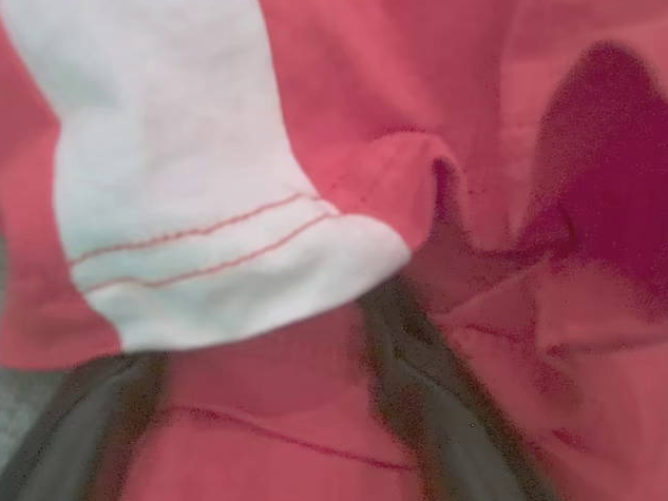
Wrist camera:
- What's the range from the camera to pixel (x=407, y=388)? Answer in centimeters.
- 8.2 centimetres, roughly.
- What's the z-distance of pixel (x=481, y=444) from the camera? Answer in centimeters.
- Somewhere near 7.1 centimetres.
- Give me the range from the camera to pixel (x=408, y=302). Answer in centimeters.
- Somewhere near 9.3 centimetres.
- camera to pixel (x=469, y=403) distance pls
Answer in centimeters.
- Around 7.7 centimetres.
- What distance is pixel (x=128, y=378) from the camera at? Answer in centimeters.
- I'd say 7.3 centimetres.
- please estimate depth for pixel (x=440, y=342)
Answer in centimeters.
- Approximately 8.7 centimetres.
